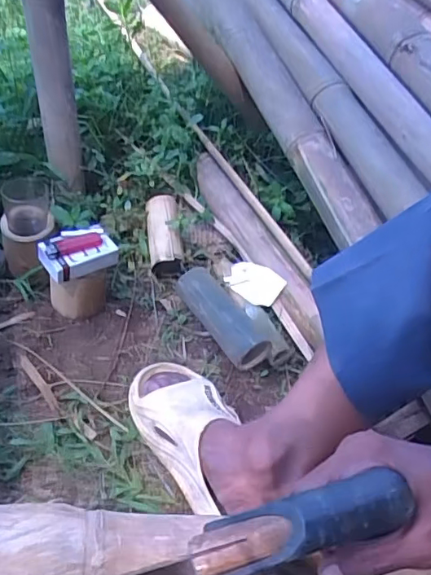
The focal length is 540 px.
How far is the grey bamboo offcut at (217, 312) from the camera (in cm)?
80.4
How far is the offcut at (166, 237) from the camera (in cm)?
90.3
